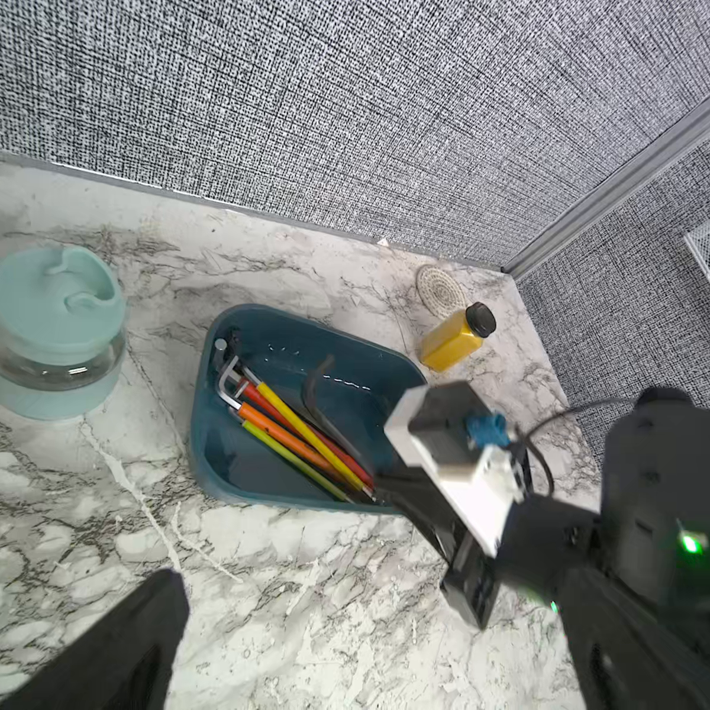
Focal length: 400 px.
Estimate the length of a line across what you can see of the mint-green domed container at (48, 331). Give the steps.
True span ≈ 11.1 cm
Opposite edges: (49, 248), (49, 419)
Apparent span = 419 - 248 = 171 px
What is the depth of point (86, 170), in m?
0.406
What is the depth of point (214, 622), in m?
0.293
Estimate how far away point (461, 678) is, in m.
0.390
